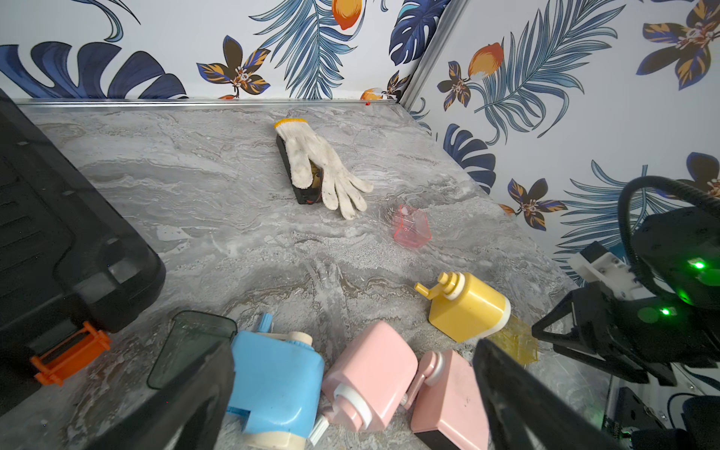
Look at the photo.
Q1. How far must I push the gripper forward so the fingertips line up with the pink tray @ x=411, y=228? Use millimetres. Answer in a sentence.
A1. Counting only the direction the gripper points, the pink tray @ x=411, y=228 is ahead of the jaw tips by 327 millimetres.

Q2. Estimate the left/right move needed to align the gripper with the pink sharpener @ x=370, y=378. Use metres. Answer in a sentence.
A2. I need to move sideways to line up with the pink sharpener @ x=370, y=378, and the move is 0.013 metres to the right.

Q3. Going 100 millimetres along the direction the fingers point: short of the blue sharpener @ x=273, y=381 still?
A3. no

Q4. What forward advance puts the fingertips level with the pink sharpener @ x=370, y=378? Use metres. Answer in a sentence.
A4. To be level with the pink sharpener @ x=370, y=378, the gripper must still advance 0.063 metres.

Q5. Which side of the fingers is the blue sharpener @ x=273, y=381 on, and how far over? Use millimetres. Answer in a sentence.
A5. The side-to-side move that centers the gripper on the blue sharpener @ x=273, y=381 is 63 millimetres to the left.

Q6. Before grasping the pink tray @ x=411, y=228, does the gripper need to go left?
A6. no

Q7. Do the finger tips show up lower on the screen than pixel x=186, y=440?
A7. No.

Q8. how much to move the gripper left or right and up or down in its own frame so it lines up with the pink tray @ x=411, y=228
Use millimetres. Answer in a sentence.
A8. In the gripper's frame, pointing the fingers straight at the pink tray @ x=411, y=228 calls for a shift of 103 millimetres to the right and 137 millimetres down.

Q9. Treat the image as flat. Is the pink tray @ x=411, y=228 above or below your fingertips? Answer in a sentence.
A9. The pink tray @ x=411, y=228 appears above the fingertips in the image.

